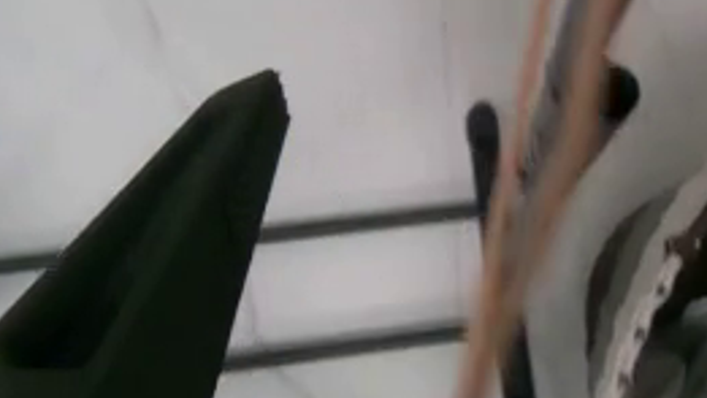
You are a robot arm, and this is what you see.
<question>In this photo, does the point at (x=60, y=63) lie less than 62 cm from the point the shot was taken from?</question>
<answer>nope</answer>
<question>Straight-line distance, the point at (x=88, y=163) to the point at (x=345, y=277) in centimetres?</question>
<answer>Around 34 cm, point to point.</answer>
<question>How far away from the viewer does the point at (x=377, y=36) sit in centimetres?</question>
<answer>Looks like 115 cm.</answer>
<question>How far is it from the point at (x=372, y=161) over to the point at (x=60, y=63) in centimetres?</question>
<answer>Around 41 cm, point to point.</answer>
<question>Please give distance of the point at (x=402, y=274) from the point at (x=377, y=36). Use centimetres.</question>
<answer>I get 31 cm.</answer>
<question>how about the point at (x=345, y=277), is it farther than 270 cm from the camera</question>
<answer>nope</answer>
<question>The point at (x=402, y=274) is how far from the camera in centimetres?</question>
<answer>It's roughly 110 cm from the lens.</answer>
